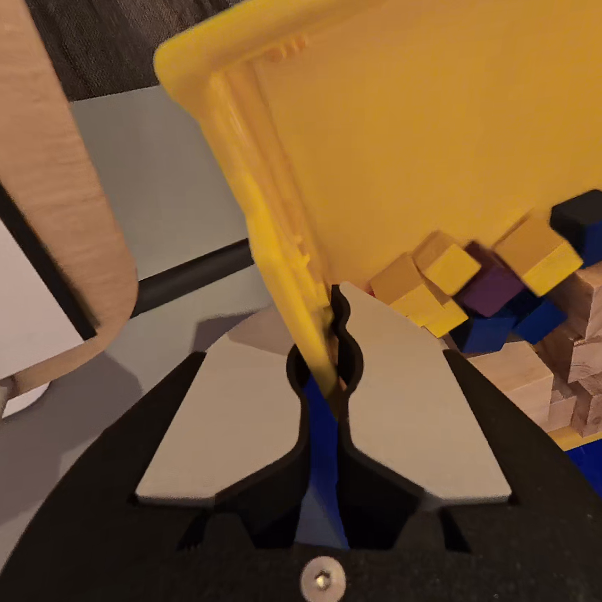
Q: Farther one, point x=38, y=415 or point x=77, y=287?
A: point x=38, y=415
Q: What depth would a depth sensor at the camera report for point x=390, y=368 (cm)? No need to be exact. Leave out the unit.
A: 9
Q: How far does the camera sit from point x=476, y=111 (cm)? No need to be exact. Leave out the unit.
A: 15
